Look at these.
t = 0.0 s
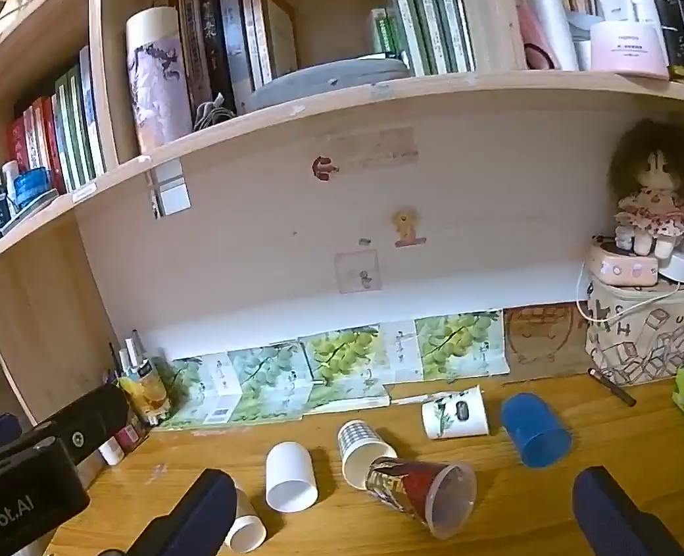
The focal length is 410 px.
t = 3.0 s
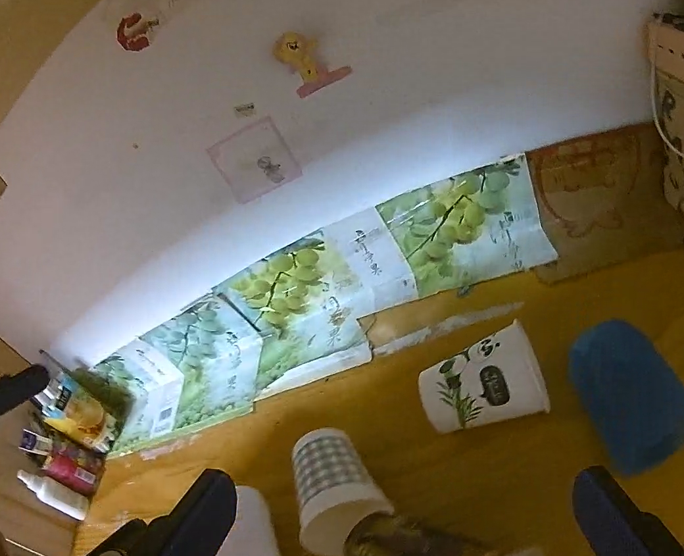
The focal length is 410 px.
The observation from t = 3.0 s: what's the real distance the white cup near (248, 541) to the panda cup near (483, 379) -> Approximately 22.2 cm.
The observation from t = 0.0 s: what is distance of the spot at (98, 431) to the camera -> Depth: 12.1 cm.
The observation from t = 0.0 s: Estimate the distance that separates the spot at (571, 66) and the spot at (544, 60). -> It's about 4.2 cm.
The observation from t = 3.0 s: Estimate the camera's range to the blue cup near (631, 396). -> Close to 19.5 cm.
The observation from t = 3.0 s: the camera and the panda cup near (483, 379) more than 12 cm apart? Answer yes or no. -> Yes.
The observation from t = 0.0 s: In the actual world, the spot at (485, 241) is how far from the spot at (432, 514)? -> My estimate is 43.7 cm.
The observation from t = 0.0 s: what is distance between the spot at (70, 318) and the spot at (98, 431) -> About 70.1 cm.
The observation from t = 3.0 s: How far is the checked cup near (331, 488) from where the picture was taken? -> Its depth is about 24.8 cm.
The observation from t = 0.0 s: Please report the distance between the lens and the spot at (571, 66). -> I'd estimate 31.3 cm.
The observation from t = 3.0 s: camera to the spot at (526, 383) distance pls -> 25.1 cm or so.
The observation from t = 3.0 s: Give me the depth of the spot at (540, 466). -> Estimated at 24.2 cm.
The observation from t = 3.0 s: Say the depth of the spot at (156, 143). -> That's 35.4 cm.
